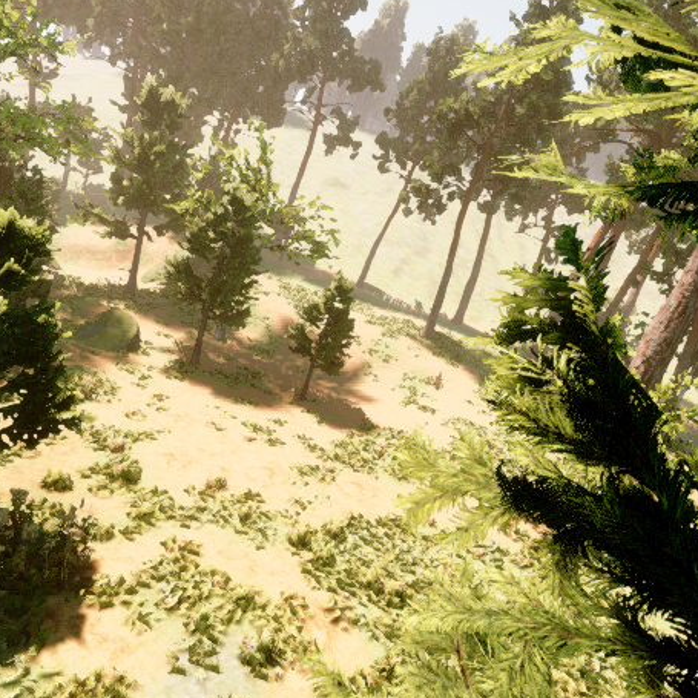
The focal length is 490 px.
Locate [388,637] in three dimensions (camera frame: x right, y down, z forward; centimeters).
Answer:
(78, 572, 992)

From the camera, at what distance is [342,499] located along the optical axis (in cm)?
1505

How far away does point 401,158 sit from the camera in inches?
1693

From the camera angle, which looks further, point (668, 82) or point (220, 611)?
point (220, 611)

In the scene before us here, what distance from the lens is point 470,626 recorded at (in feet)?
6.74

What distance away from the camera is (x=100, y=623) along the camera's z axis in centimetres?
816

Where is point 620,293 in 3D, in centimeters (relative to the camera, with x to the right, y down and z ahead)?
(2209, -456, 4049)

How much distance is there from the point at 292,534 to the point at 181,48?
47.7 m

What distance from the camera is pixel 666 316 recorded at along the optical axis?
21519mm

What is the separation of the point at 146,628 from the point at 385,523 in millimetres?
7457

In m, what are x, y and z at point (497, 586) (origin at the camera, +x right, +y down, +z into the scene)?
(0.63, 1.00, 2.12)

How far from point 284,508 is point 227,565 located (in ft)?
9.86

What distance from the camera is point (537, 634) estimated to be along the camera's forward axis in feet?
6.48

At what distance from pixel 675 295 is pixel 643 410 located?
2368 cm

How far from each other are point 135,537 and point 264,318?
925 inches

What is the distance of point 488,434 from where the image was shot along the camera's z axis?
909 inches

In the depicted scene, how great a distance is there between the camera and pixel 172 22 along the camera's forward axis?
45718mm

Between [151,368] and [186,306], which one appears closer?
[151,368]

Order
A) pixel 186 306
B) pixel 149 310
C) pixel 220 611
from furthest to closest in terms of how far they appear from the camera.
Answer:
pixel 186 306 → pixel 149 310 → pixel 220 611

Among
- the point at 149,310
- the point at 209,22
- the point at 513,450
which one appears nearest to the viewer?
the point at 513,450

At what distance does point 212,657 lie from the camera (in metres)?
8.21

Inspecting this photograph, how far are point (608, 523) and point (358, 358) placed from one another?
28.7 metres

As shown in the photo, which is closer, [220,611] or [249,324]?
[220,611]
